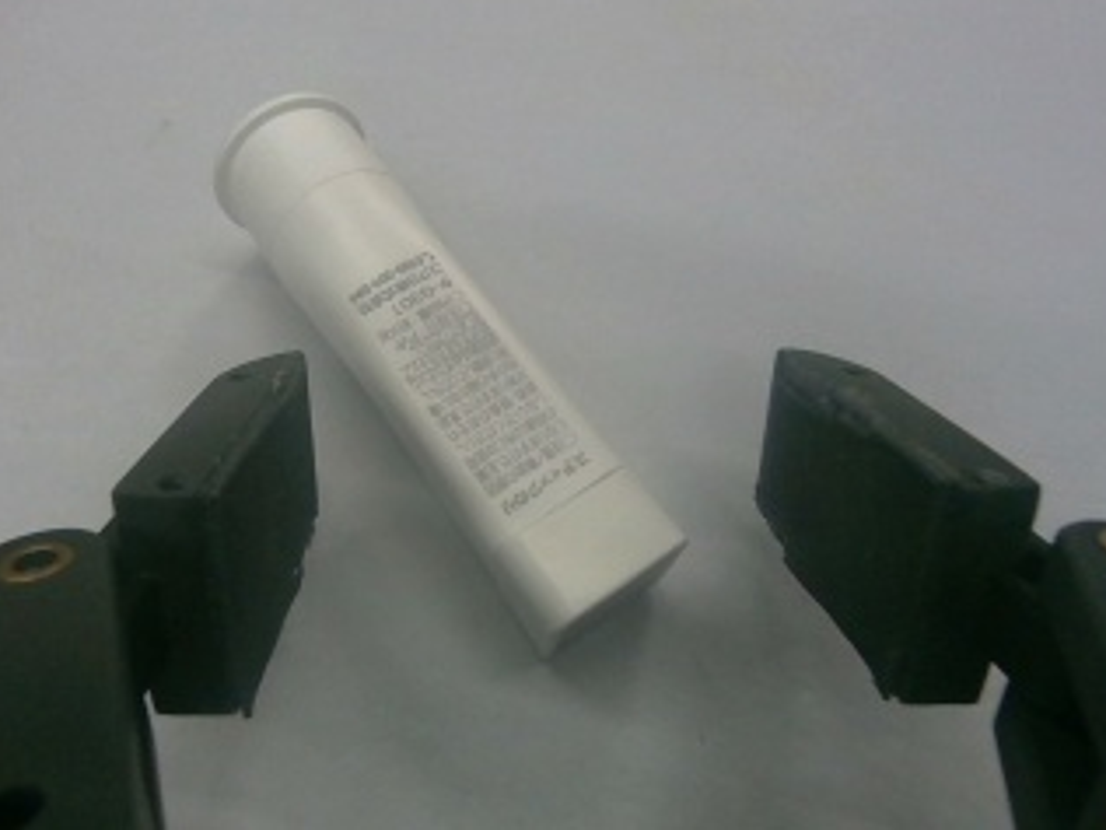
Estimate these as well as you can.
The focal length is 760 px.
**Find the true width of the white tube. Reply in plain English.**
To fit around the white tube, the fingers should spread 0.7 inches.

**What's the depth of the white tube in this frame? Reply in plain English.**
The white tube lies at roughly 3.4 inches from the camera.

